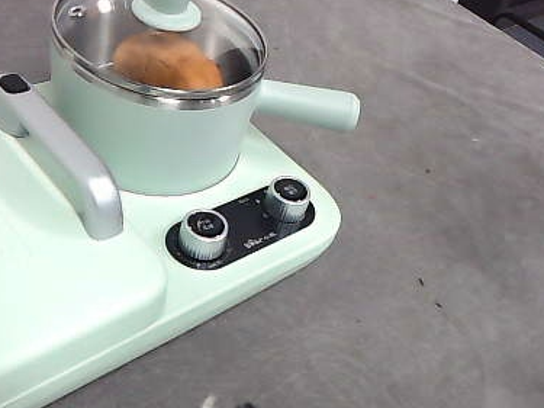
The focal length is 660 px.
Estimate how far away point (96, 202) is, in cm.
39.1
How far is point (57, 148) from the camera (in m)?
0.405
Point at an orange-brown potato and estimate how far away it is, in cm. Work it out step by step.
Location: (161, 58)
Edge pixels: (113, 53), (217, 66)
Size in the image = √((217 - 113)² + (66 - 53)²) = 105 px
Actual size ≈ 7.2 cm
Depth = focal length · actual size / size in the image = 660 · 7.2 / 105 = 45.3 cm
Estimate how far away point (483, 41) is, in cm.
91.8
